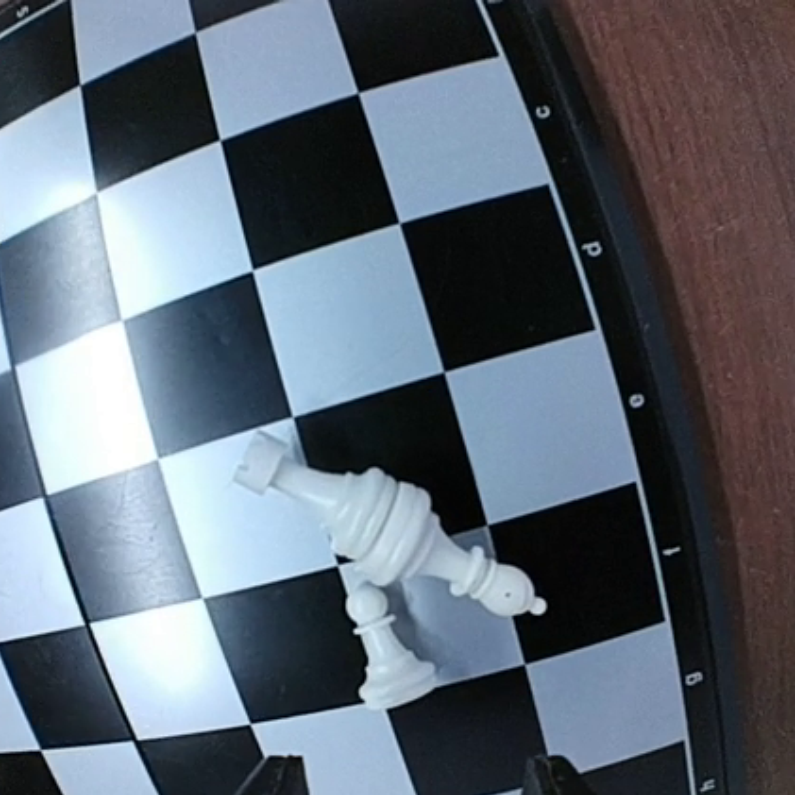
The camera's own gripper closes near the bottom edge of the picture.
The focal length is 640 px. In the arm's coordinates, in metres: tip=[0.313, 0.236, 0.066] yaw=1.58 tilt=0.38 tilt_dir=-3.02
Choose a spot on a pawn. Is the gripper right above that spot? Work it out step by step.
Pawn: pixel (401, 678)
Spot straight below the gripper: (422, 695)
Error right in the picture ≈ -0.004 m
Error up in the picture ≈ 0.009 m
Picture right, in the arm's axes = (cos(yaw), sin(yaw)) = (cos(1.58), sin(1.58)) = (-0.009, 1.000)
Picture up, in the arm's axes = (-sin(yaw), cos(yaw)) = (-1.000, -0.009)
Move = error right · picture right + error up · picture up = -0.004 · (-0.009, 1.000) + 0.009 · (-1.000, -0.009) = (-0.009, -0.004) m
Target = tip + move = (0.313, 0.236) + (-0.009, -0.004) = (0.304, 0.232) m
Length of the move = √((-0.009)² + (-0.004)²) = 0.010 m
Lined up (within 0.02 m)? 0.010 < 0.02, so yes
